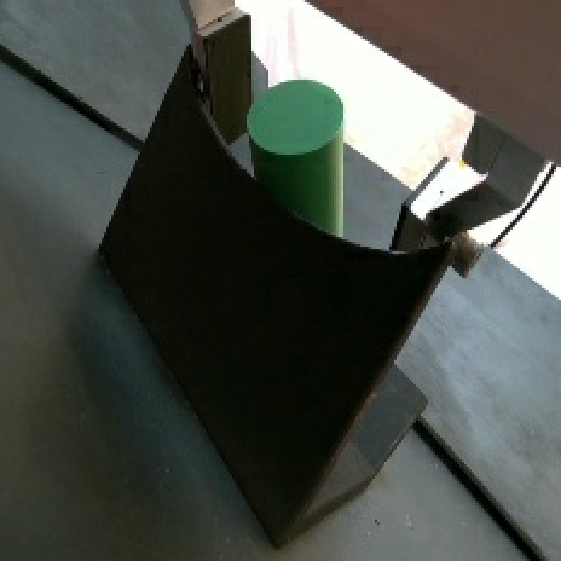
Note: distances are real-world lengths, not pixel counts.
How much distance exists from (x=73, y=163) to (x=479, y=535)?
291mm

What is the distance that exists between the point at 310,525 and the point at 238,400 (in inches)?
1.44

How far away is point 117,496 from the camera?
81 millimetres

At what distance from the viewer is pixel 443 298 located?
1.203 ft

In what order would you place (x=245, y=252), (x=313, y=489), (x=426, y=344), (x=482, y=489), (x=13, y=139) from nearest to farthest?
(x=313, y=489), (x=245, y=252), (x=13, y=139), (x=482, y=489), (x=426, y=344)

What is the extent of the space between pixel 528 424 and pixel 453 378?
59mm

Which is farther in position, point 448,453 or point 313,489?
point 448,453

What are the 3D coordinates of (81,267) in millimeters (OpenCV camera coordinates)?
(-75, -4, 141)

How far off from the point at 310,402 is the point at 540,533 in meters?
0.247

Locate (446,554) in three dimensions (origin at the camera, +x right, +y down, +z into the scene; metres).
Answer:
(0.074, 0.092, 0.168)

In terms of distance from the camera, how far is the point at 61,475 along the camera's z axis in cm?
7.6

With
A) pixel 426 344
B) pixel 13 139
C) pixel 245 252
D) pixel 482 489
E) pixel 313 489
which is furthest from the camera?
pixel 426 344

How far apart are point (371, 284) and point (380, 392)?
97 millimetres

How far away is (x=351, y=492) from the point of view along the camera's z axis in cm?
14.3

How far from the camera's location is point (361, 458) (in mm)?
164

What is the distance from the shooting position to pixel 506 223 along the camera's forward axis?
500 millimetres

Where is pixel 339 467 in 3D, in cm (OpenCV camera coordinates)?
(2.3, 5.3, 14.4)

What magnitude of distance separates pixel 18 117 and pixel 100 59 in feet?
0.508

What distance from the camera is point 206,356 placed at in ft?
0.407

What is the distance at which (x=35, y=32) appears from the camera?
0.974 ft

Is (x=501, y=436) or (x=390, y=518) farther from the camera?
(x=501, y=436)

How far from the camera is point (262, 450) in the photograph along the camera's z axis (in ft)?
0.357

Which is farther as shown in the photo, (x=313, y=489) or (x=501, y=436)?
(x=501, y=436)
